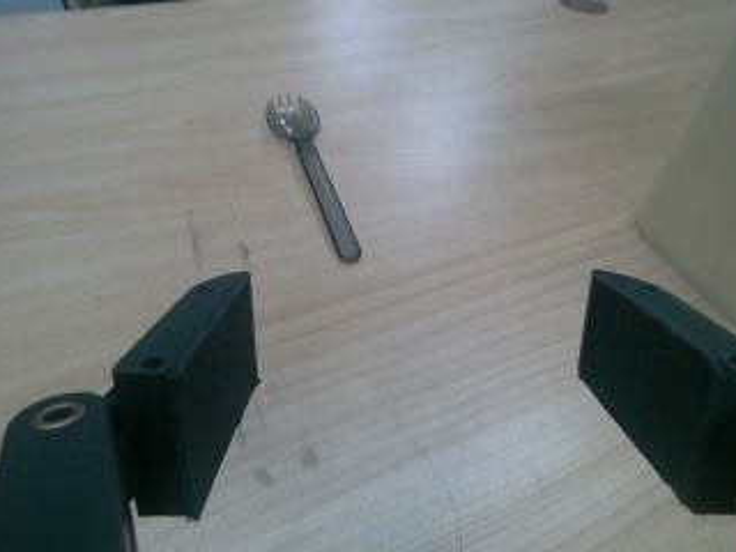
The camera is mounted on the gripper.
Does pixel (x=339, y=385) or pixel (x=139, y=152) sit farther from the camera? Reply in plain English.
It would be pixel (x=139, y=152).
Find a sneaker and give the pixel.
I can't see the sneaker here.
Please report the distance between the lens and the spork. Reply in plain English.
Roughly 27.2 cm.
